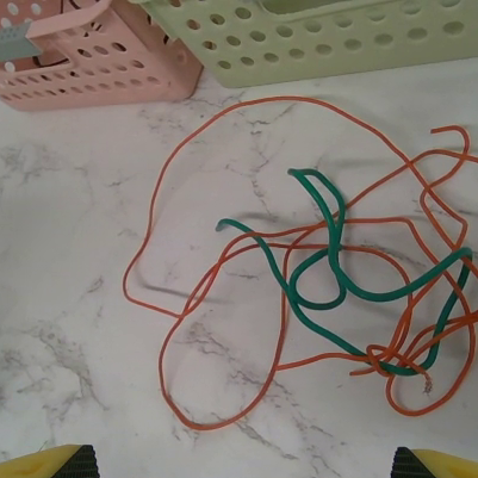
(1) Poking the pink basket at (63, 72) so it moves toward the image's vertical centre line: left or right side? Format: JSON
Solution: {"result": "left"}
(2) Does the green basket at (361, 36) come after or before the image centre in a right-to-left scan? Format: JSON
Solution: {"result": "before"}
